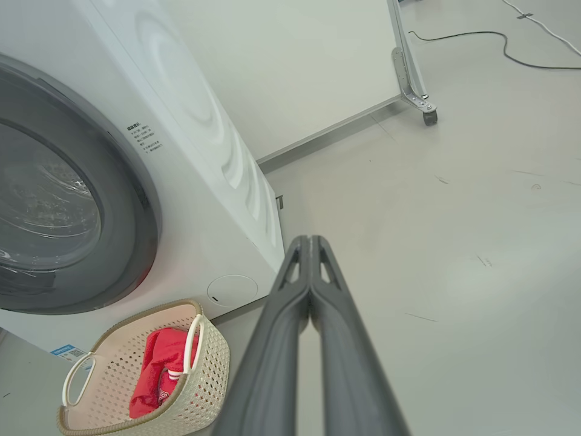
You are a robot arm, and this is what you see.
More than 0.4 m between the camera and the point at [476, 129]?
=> Yes.
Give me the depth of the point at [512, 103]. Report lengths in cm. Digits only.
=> 86.8
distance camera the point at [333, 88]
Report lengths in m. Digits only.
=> 1.053
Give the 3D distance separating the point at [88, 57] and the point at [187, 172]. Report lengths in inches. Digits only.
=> 7.5
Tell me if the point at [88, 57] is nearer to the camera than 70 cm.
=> Yes.
